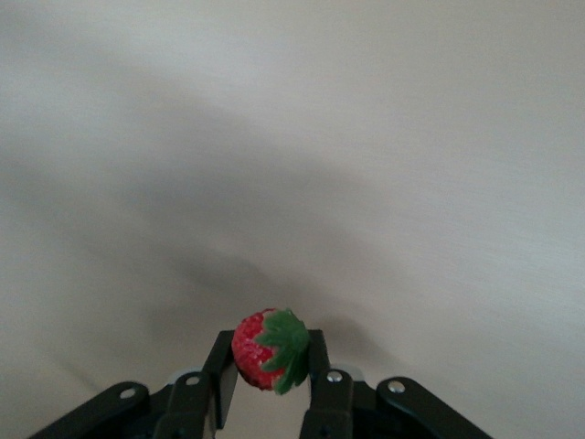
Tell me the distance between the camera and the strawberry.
5.3 in.
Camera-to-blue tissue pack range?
Not visible.
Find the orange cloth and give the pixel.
Orange cloth not visible.
